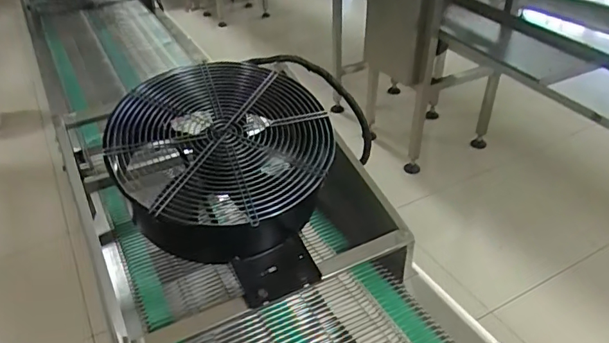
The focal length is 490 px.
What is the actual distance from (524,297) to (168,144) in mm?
1549

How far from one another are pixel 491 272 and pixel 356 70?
55.55 inches

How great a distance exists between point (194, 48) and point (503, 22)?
1.388 meters

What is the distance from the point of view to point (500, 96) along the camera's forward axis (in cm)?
245.3

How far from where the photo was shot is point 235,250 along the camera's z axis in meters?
0.703

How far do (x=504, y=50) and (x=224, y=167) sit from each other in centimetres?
183.1

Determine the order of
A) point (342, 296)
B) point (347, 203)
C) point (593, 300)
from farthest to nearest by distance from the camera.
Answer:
point (593, 300), point (347, 203), point (342, 296)

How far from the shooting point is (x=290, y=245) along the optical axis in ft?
2.461

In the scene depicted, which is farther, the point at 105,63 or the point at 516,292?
the point at 516,292

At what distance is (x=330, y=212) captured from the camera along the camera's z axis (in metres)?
1.290

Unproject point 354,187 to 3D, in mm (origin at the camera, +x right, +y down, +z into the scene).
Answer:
(129, 41, 1273)

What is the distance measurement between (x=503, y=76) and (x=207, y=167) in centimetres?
203.4

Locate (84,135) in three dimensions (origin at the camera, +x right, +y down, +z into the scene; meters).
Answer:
(-0.556, -0.090, 1.243)

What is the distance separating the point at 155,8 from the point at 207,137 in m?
1.566

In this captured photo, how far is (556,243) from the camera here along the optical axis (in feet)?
6.793

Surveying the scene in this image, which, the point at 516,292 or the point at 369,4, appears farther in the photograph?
the point at 369,4

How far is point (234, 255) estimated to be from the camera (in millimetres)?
713

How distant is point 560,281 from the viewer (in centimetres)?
186.4

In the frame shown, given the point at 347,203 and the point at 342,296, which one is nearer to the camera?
the point at 342,296

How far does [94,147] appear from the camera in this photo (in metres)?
1.245

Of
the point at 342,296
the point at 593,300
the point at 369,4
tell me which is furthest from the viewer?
the point at 369,4

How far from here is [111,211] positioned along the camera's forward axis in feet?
3.536

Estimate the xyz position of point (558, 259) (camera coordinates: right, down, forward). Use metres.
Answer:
(1.031, 0.358, 1.997)
